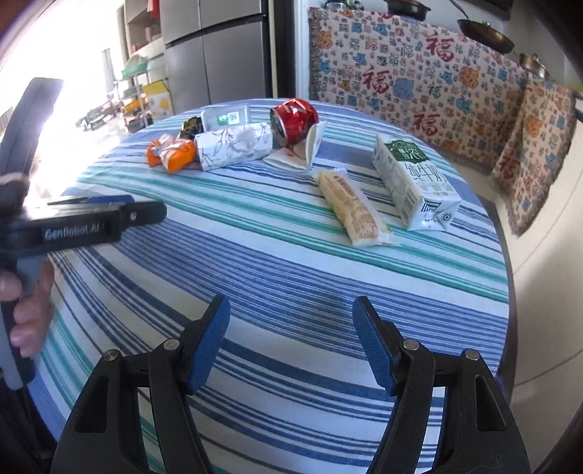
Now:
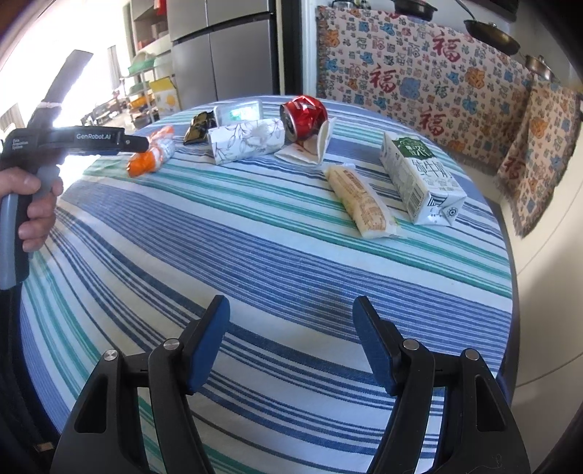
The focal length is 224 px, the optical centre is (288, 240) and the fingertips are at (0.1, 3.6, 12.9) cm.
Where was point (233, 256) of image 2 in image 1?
[221, 268]
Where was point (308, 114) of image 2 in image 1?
[298, 117]
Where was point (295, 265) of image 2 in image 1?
[284, 276]
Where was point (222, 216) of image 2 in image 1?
[210, 225]
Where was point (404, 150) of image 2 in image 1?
[397, 153]
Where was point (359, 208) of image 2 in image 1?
[350, 215]
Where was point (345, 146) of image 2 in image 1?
[337, 149]
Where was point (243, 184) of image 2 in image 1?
[231, 191]
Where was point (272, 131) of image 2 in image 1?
[259, 136]
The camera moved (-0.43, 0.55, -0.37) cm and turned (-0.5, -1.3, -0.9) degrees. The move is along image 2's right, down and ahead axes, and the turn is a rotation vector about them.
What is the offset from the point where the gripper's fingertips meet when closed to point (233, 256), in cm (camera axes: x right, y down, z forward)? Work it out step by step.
Match in image 1: (221, 268)
Lens distortion: small
Corrected for the turn = (221, 268) rotated by (0.5, 1.3, 0.9) degrees = (226, 265)
Disparity in y = 265 - 256 = 9 px, too small to triangulate
Depth ≈ 15.4 cm
Right of the camera = (x - centre x) * depth / focal length = (233 - 288) * 15.4 / 224 = -3.8 cm
Down from the camera = (y - centre y) * depth / focal length = (256 - 240) * 15.4 / 224 = 1.1 cm
Offset = (right, down, depth) - fingertips = (-3.8, 1.1, 15.4) - (0.1, 3.6, 12.9) = (-3.9, -2.5, 2.5) cm
Is that point where the fingertips would close? no
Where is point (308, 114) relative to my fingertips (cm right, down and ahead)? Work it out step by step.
Match in image 1: (298, 117)
Lens distortion: too large to triangulate
Depth ≈ 23.0 cm
Right of the camera ≈ 2.3 cm
Down from the camera ≈ -14.6 cm
Offset = (right, down, depth) - fingertips = (2.3, -14.6, 23.0) - (0.1, 3.6, 12.9) = (2.2, -18.2, 10.1) cm
Is that point where the fingertips would close? no
